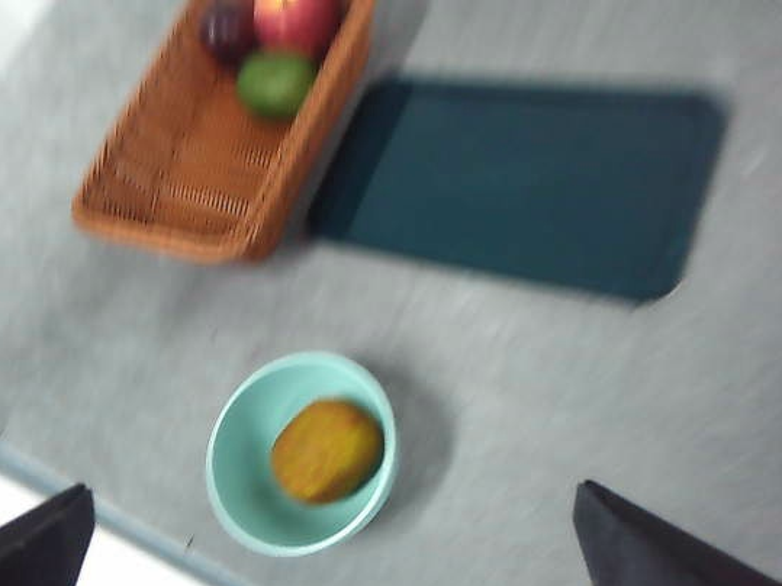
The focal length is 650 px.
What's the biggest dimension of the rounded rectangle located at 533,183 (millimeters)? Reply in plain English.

A ruler laid along the rounded rectangle located at 533,183 would read about 262 millimeters.

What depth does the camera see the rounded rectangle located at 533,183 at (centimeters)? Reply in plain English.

The estimated depth of the rounded rectangle located at 533,183 from the camera is 44.9 centimeters.

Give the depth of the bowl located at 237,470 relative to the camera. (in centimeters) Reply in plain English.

In this image, the depth of the bowl located at 237,470 is roughly 41.3 centimeters.

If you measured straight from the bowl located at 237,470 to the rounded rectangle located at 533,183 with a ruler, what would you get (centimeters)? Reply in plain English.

As the crow flies, the bowl located at 237,470 to the rounded rectangle located at 533,183 is 27.7 centimeters.

